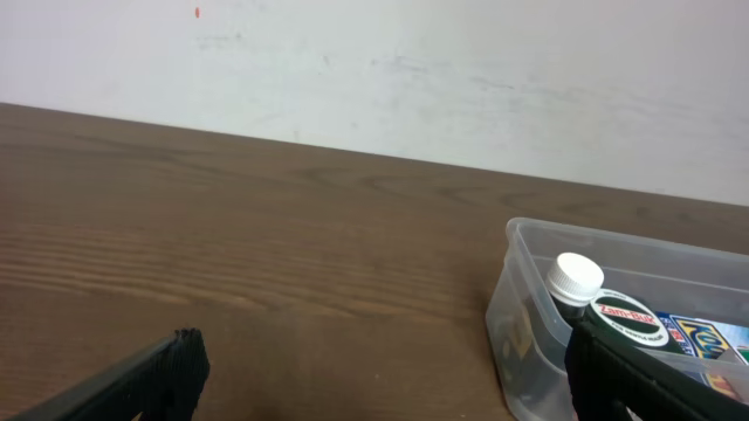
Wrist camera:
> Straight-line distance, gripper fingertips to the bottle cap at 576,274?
0.183 m
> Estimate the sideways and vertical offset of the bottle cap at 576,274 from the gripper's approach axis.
right 0.122 m; down 0.064 m
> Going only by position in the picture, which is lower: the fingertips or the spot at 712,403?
the spot at 712,403
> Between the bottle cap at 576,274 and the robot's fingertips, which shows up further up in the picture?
the bottle cap at 576,274
